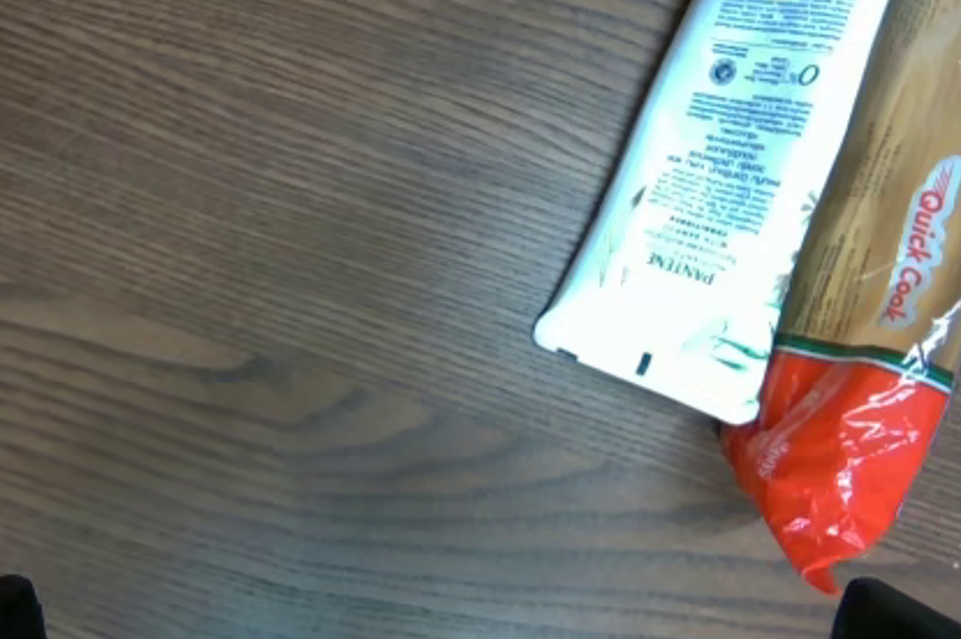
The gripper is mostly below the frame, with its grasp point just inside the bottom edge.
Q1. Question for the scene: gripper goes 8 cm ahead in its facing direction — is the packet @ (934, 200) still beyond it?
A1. yes

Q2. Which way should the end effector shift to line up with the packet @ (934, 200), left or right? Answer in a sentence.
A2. For the packet @ (934, 200), it's right.

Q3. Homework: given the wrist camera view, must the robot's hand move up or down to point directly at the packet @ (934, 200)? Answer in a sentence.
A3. Move the hand up.

